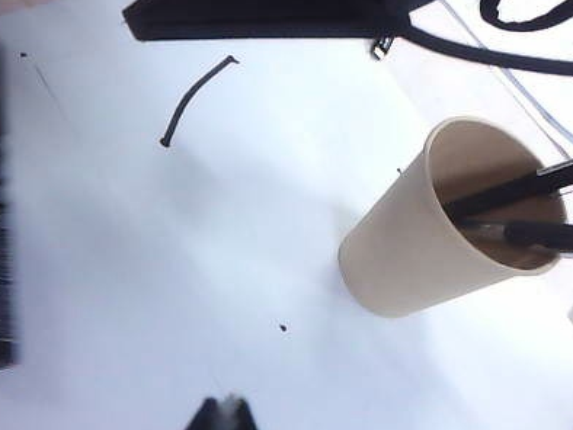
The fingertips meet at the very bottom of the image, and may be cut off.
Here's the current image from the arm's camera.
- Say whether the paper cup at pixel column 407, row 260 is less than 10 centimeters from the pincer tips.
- No
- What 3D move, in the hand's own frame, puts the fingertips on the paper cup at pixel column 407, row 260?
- 5.8 centimeters right, 10.1 centimeters down, 16.7 centimeters forward
